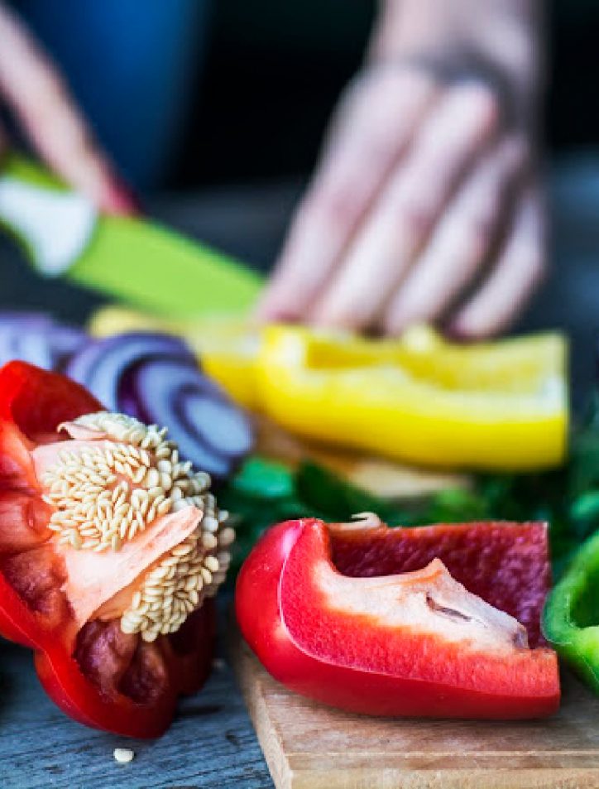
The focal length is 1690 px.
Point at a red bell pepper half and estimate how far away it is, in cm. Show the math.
Location: (404, 616)
Endpoints: (236, 596), (553, 653)
Size in pixels = sqrt((553 - 236)^2 + (653 - 596)^2) = 322 px
Actual size: about 7.5 cm
Depth = focal length * actual size / size in pixels = 1690 * 7.5 / 322 = 39.4 cm
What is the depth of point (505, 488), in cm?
53.0
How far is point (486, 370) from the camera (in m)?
0.581
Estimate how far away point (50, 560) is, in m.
0.391
